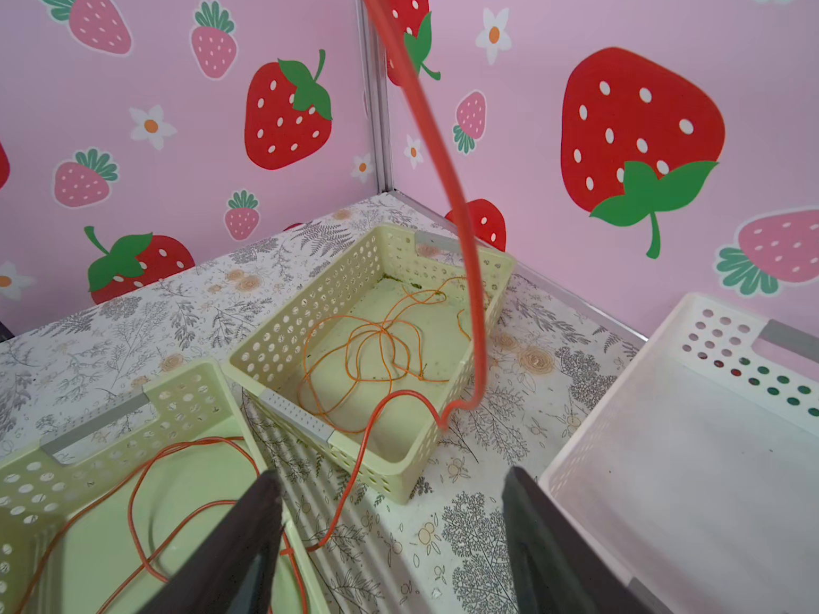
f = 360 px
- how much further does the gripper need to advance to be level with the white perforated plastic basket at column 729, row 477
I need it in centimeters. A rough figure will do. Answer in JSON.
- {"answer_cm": 14}
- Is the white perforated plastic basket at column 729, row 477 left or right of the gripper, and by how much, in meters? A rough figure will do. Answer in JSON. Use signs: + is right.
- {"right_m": 0.30}
